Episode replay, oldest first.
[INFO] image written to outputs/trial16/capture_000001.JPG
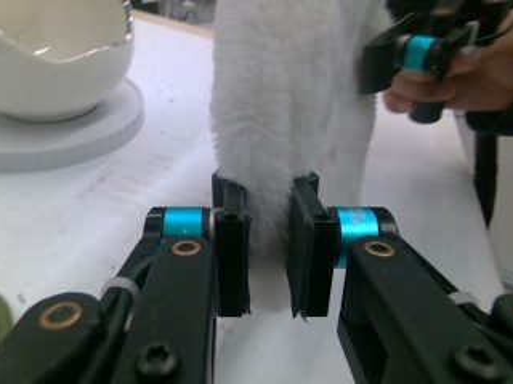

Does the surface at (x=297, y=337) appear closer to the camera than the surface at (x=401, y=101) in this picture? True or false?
true

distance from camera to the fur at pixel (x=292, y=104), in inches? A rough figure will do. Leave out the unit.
4

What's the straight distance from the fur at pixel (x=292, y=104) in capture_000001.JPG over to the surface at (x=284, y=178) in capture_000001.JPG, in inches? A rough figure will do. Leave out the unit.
1

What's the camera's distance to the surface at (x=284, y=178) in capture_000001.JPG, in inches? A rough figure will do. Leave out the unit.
4

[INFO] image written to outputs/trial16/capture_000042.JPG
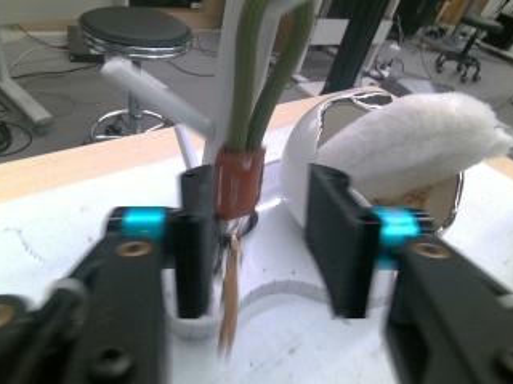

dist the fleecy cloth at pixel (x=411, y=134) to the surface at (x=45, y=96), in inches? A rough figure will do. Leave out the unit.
67

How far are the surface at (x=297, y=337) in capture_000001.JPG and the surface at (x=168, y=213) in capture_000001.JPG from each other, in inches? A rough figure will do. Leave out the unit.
4

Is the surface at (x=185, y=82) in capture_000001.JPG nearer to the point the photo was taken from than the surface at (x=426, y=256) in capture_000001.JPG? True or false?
false

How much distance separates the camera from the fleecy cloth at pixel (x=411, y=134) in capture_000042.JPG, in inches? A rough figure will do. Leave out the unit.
8

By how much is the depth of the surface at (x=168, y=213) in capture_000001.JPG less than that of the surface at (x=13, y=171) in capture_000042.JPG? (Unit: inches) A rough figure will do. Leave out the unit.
8

